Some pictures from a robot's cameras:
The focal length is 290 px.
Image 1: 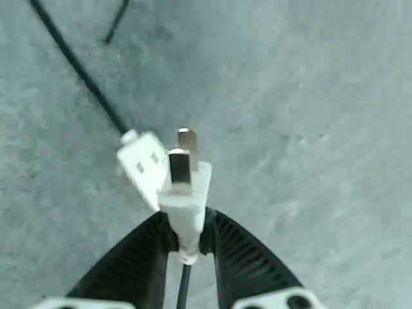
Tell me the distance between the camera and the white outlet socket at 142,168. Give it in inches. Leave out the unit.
7.7
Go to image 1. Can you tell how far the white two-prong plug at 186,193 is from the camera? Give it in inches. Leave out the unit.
4.0
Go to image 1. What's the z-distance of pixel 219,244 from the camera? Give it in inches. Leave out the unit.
4.1
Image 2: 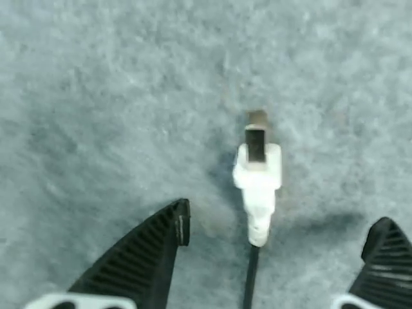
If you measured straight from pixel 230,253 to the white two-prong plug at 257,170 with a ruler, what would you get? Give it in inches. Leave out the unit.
2.1
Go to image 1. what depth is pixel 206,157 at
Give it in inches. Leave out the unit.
8.8
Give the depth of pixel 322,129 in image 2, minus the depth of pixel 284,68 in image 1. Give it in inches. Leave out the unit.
-5.7
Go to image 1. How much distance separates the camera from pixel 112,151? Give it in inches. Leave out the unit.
8.2
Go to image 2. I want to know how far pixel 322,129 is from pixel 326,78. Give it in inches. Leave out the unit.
0.7
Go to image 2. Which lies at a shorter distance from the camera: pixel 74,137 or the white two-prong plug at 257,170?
white two-prong plug at 257,170
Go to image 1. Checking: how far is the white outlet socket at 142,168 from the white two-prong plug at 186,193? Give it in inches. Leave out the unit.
4.0
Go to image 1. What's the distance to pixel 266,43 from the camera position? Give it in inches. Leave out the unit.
9.6
